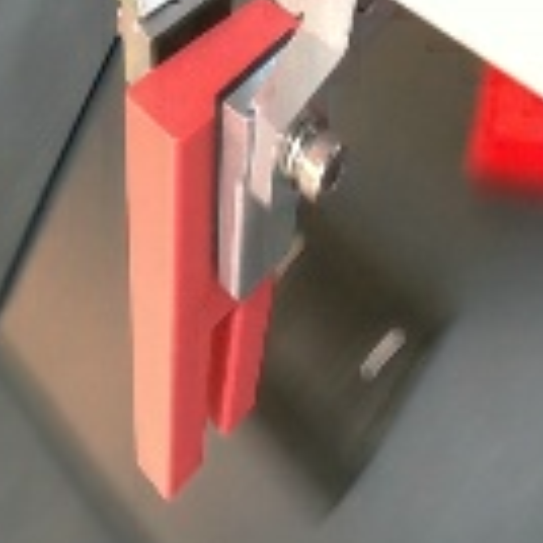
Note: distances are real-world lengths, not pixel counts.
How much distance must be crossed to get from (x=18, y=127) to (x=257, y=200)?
15.82 inches

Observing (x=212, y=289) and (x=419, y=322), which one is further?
(x=419, y=322)

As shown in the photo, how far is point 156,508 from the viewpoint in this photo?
44.6 cm

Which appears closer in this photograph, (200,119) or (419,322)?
(200,119)

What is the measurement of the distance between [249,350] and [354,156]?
0.827 ft

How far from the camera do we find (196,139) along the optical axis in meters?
0.114

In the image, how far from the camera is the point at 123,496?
45.6 centimetres

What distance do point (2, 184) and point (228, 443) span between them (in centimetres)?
23.5

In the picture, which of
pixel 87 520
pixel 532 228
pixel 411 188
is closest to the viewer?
pixel 532 228

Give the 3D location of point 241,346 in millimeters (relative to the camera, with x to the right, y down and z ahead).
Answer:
(-9, 16, 174)

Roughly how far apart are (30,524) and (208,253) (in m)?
0.367

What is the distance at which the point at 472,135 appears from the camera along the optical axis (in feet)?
1.280

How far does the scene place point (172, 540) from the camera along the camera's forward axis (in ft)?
1.441

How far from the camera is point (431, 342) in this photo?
1.257 ft

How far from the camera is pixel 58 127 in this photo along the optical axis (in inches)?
18.86

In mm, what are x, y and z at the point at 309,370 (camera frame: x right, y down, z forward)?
(24, 48, 406)

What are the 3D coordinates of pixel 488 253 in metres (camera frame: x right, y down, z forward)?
(0.123, -0.007, 0.383)

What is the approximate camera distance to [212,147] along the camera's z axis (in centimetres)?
11.8

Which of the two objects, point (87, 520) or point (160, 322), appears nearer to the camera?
point (160, 322)

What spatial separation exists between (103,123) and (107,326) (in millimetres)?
117

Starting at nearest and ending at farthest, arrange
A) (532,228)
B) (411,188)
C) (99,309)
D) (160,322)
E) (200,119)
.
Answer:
(200,119), (160,322), (532,228), (411,188), (99,309)

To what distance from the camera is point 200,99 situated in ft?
0.383

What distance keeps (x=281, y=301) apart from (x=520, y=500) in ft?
0.536
